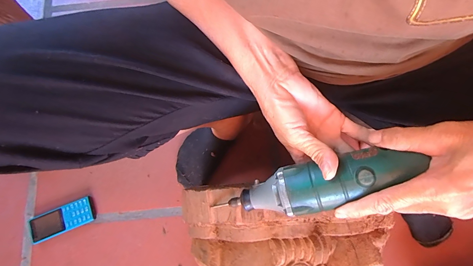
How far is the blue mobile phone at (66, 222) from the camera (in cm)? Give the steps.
Opposite edges: (30, 232), (93, 206)
Actual size parallel to the image plane ≈ 13.9 cm
Size in the image = sqrt((93 - 30)^2 + (232 - 206)^2) = 68 px
Focal length ≈ 260 px
Depth = focal length * actual size / size in the image = 260 * 13.9 / 68 = 53.1 cm
